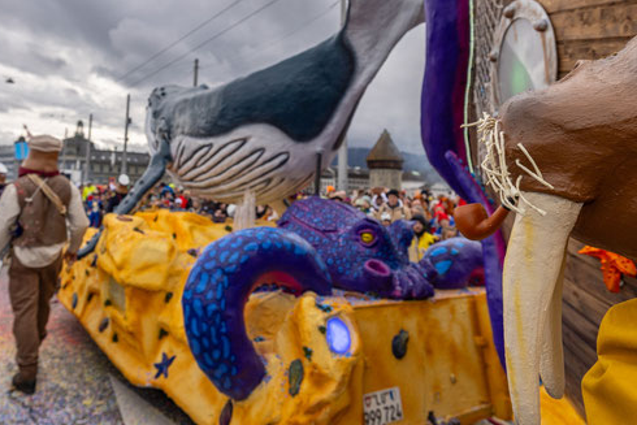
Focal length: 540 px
Distance from the man in beige coat seen at <35, 246> to the purple octopus sculpture seen at <300, 268>? Report lengths in meters. No need to be exact. Format: JSON Answer: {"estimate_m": 1.9}
Find the depth of the purple octopus sculpture seen at <300, 268>. Report lengths in meters. No need to be exact. Format: JSON Answer: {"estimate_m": 2.6}
Depth reading at the man in beige coat? Report lengths in meters. No need to be exact. Format: JSON Answer: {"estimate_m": 3.6}
